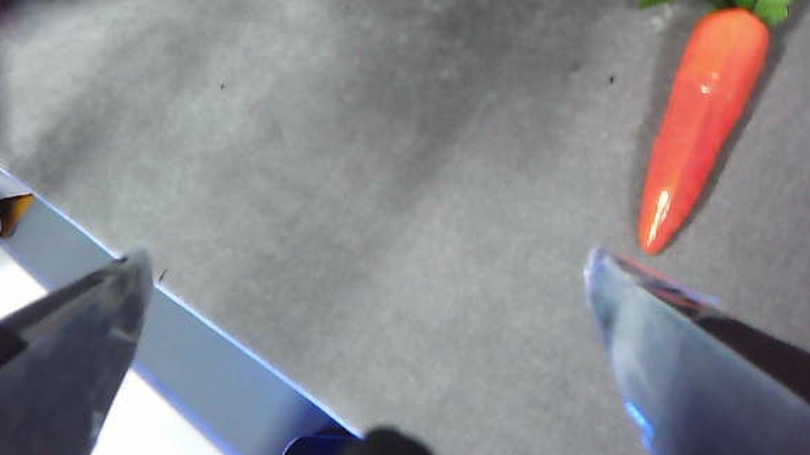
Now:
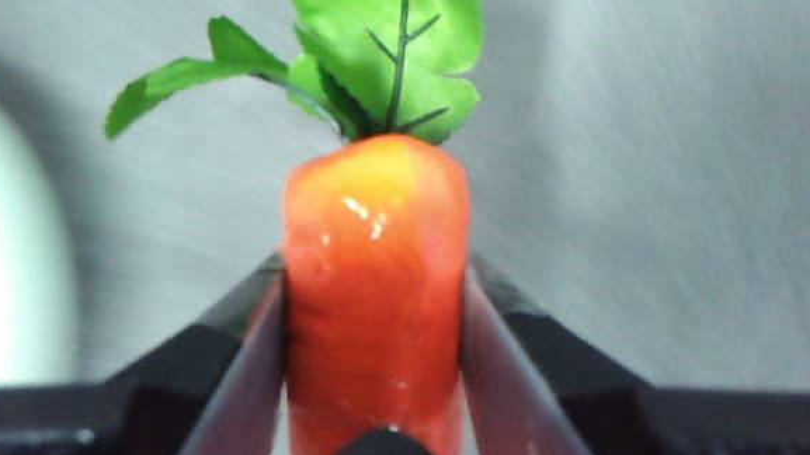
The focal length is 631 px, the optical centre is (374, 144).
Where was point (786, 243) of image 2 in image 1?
out of view
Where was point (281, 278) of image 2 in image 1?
on the gripper
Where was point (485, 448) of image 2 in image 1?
on the gripper
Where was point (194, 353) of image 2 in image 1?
on the gripper
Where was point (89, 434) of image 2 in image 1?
on the gripper
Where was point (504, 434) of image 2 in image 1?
on the gripper
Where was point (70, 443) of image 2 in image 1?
on the gripper
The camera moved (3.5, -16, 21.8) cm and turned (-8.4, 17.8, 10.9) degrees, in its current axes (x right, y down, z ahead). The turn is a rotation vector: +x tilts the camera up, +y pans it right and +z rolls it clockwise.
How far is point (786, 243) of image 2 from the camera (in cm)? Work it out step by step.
Match in image 1: out of view, so can't triangulate
Depth by eye ≈ 17.2 cm
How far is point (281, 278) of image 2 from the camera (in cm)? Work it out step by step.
Match in image 1: it moves with the camera, so can't triangulate
Depth by eye ≈ 11.5 cm
